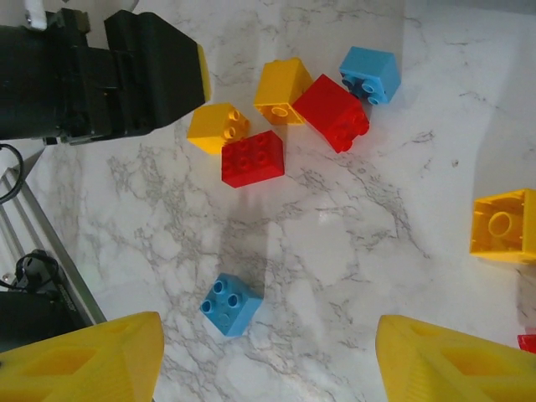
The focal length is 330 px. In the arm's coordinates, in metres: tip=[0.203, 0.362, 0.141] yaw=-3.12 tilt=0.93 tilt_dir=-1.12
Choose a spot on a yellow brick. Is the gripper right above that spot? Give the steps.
Yellow brick: pixel (286, 79)
Spot straight below the gripper: (374, 334)
Gap right in the image ≈ -0.036 m
Gap up in the image ≈ 0.177 m
Image right, in the arm's axes = (cos(yaw), sin(yaw)) = (cos(-3.12), sin(-3.12)) = (-1.000, -0.022)
Image up, in the arm's axes = (-sin(yaw), cos(yaw)) = (0.022, -1.000)
Move = gap right * image right + gap up * image up = -0.036 * (-1.000, -0.022) + 0.177 * (0.022, -1.000) = (0.040, -0.176) m
Target = tip + move = (0.203, 0.362) + (0.040, -0.176) = (0.243, 0.186) m
Distance to move = sqrt(0.040^2 + (-0.176)^2) = 0.180 m
Lined up (within 0.02 m)? 0.180 >= 0.02, so no
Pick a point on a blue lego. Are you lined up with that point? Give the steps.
Blue lego: pixel (231, 303)
Spot straight below the gripper: (374, 334)
Gap right in the image ≈ -0.089 m
Gap up in the image ≈ 0.019 m
Image right, in the arm's axes = (cos(yaw), sin(yaw)) = (cos(-3.12), sin(-3.12)) = (-1.000, -0.022)
Image up, in the arm's axes = (-sin(yaw), cos(yaw)) = (0.022, -1.000)
Move = gap right * image right + gap up * image up = -0.089 * (-1.000, -0.022) + 0.019 * (0.022, -1.000) = (0.089, -0.017) m
Target = tip + move = (0.203, 0.362) + (0.089, -0.017) = (0.292, 0.345) m
Distance to move = sqrt(0.089^2 + (-0.017)^2) = 0.091 m
Lined up (within 0.02 m)? 0.091 >= 0.02, so no
